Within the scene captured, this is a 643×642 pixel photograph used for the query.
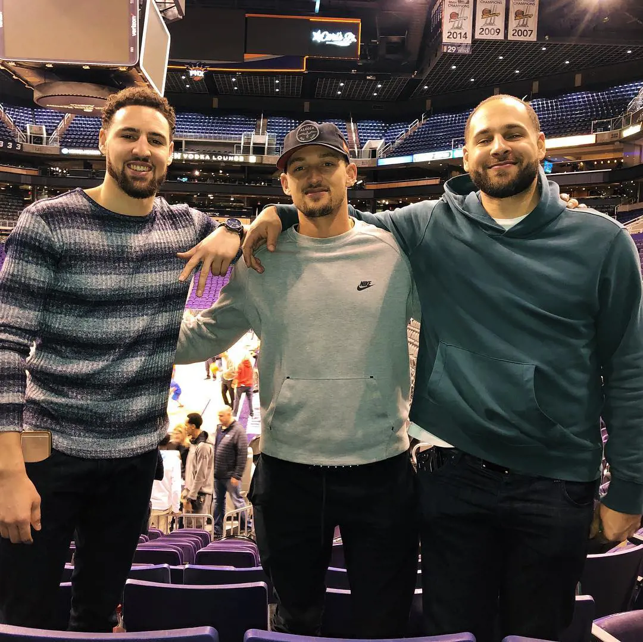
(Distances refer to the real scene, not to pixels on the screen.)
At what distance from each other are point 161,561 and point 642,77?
2718cm

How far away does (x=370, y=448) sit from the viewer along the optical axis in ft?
5.90

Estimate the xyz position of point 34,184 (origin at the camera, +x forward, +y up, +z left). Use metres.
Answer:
(27.17, 7.21, 15.12)

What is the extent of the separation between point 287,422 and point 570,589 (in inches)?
41.4

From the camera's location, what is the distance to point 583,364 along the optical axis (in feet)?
5.41

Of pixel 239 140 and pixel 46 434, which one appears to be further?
pixel 239 140

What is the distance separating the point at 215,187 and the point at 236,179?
2.16 meters

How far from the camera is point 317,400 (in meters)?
1.81

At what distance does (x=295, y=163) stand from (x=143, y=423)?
1116mm

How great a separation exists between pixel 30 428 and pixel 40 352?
249mm

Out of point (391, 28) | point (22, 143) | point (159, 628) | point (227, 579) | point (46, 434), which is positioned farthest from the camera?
point (22, 143)

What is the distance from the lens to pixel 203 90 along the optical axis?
27.8 m

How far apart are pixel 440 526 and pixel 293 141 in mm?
1467

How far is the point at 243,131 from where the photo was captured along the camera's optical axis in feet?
94.5

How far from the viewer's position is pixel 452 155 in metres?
24.5

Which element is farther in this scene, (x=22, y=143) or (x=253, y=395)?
(x=22, y=143)

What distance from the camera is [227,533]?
629 cm

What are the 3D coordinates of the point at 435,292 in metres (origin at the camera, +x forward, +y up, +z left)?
(1.82, 0.10, -0.40)

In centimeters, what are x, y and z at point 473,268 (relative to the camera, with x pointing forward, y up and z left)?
(173, 18, -51)

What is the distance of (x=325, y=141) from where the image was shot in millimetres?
1906

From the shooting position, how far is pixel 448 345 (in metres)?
1.76

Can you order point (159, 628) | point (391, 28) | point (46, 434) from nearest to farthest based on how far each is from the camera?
point (46, 434)
point (159, 628)
point (391, 28)

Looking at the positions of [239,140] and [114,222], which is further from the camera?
[239,140]
